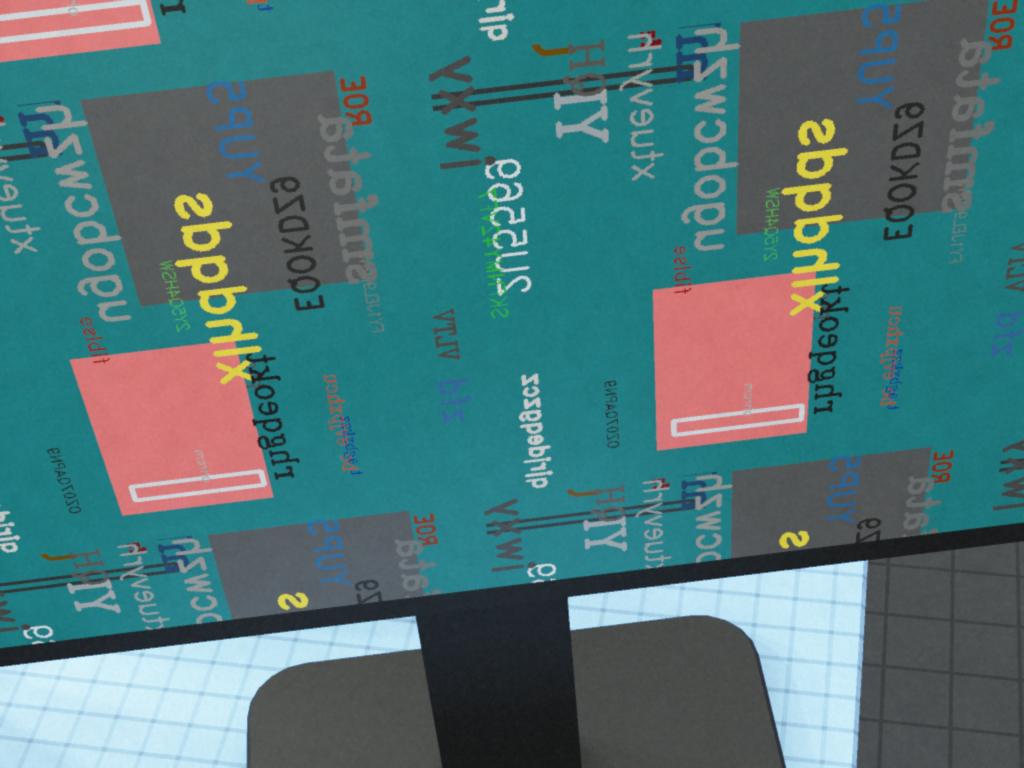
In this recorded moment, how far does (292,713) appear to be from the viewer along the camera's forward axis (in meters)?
0.767

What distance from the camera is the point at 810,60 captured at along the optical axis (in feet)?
1.588

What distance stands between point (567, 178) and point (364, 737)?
1.094 ft

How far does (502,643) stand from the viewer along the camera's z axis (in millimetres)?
663

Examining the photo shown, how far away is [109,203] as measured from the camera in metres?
0.495

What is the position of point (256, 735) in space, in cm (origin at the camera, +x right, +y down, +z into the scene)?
(-10.7, 14.8, 76.0)

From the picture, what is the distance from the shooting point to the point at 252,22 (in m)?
0.459

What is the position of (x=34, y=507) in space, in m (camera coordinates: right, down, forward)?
(-0.152, 0.039, 0.575)

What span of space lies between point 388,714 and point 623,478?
0.724 feet

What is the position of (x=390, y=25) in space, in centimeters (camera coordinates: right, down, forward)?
(-3.1, -9.2, 46.4)

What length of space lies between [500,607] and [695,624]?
0.531 feet

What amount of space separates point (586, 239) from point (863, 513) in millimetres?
162

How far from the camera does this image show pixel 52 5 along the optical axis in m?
0.450

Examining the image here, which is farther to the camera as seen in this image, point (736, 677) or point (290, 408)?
point (736, 677)

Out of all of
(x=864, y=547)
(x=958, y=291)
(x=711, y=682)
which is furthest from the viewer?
(x=711, y=682)

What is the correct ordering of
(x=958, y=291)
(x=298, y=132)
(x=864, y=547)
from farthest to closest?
(x=864, y=547) > (x=958, y=291) > (x=298, y=132)

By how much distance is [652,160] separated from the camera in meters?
0.502

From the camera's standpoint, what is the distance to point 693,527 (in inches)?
24.12

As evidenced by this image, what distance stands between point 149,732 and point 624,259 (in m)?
0.365

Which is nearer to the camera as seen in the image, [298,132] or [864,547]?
[298,132]

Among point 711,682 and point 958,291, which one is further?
point 711,682

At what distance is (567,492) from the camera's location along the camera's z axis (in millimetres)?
594

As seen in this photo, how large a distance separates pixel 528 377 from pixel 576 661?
0.251 m
